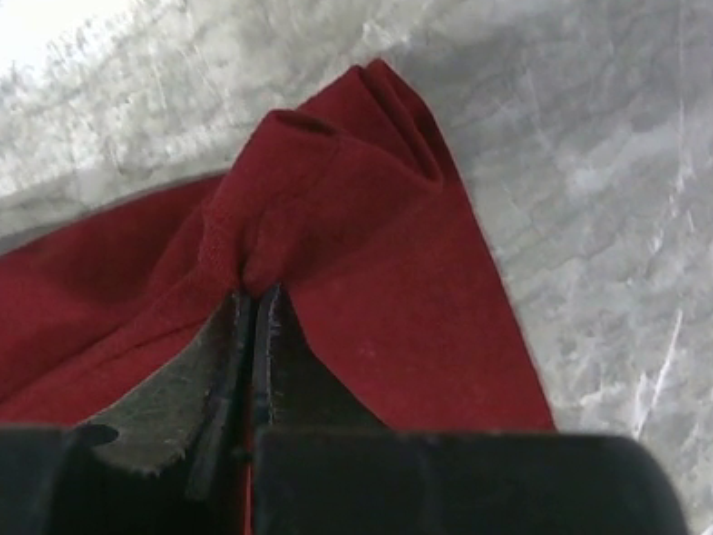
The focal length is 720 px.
The small peak at pixel x=314, y=173 is at a depth of 6.2 inches.
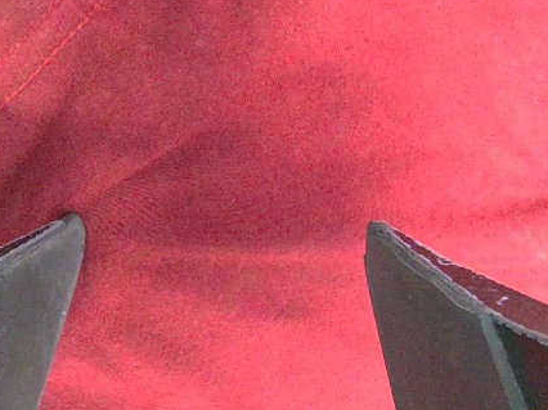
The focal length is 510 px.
The stitched hem at pixel x=22, y=52 is at a depth of 4.7 inches.
